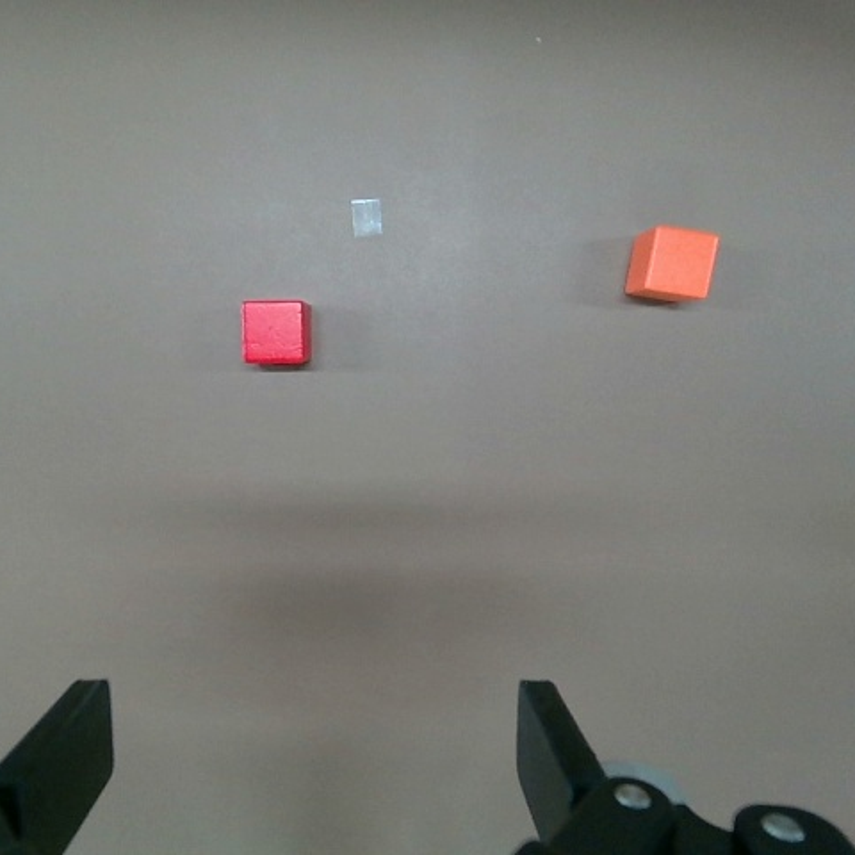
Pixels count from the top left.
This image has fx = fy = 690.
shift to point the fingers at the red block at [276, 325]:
Left 5.6cm; up 11.5cm.
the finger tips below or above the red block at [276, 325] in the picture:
Below.
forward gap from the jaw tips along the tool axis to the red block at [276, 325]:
39.2cm.
